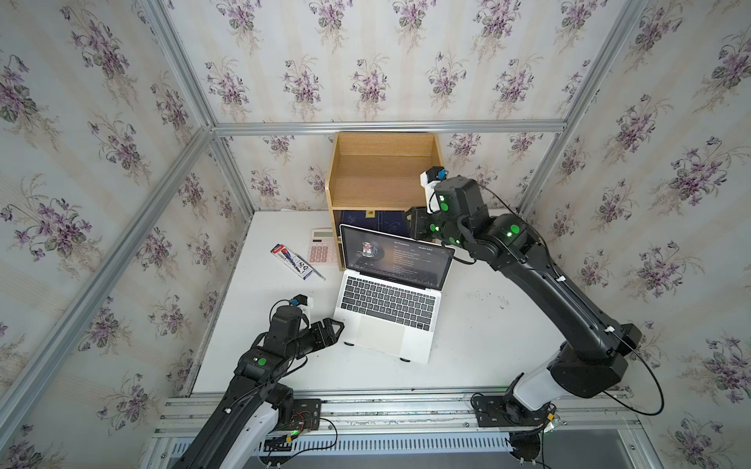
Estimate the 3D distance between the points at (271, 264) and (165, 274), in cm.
33.8
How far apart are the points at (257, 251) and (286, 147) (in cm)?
40.8
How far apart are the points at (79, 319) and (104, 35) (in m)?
0.582
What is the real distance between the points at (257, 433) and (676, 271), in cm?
99.4
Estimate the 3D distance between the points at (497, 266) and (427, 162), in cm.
55.8
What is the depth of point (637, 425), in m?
0.746
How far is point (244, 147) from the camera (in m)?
1.049
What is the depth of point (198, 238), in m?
0.924
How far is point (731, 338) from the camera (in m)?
0.562
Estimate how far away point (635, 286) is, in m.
0.764
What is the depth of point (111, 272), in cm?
57.5
